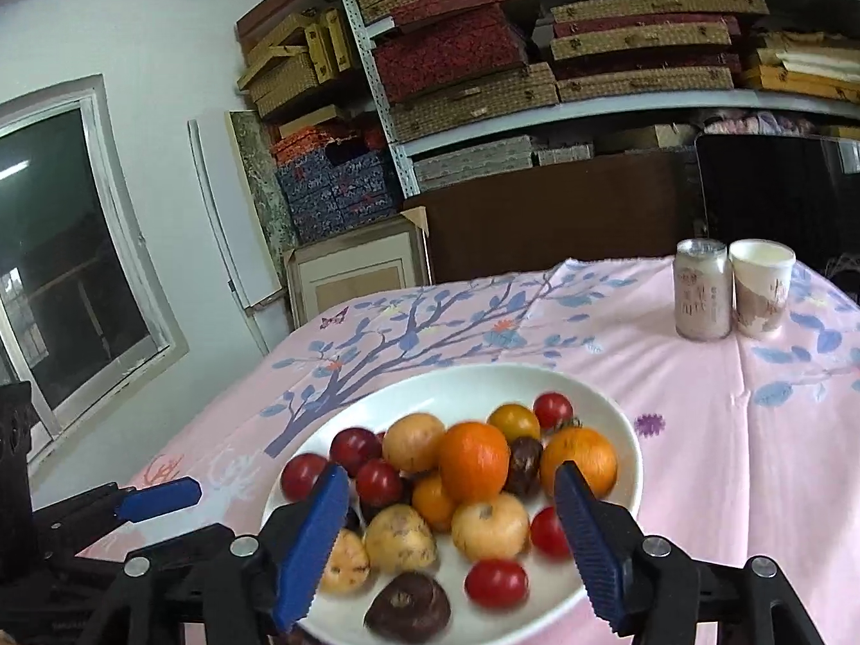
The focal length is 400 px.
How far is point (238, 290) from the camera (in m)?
1.366
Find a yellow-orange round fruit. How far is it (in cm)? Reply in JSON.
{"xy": [512, 418], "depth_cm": 26.6}
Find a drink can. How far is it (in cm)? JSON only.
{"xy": [701, 267], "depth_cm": 31.1}
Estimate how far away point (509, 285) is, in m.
0.576
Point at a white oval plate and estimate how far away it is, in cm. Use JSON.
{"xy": [466, 392], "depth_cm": 34.5}
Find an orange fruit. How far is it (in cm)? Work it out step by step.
Position in the image: (473, 450)
Edge pixels: (473, 421), (473, 502)
Apparent size = 502 - 421 = 81 px
Physical size ≈ 4.4 cm
Depth = focal length × physical size / apparent size = 400 × 4.4 / 81 = 21.7 cm
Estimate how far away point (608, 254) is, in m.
1.066
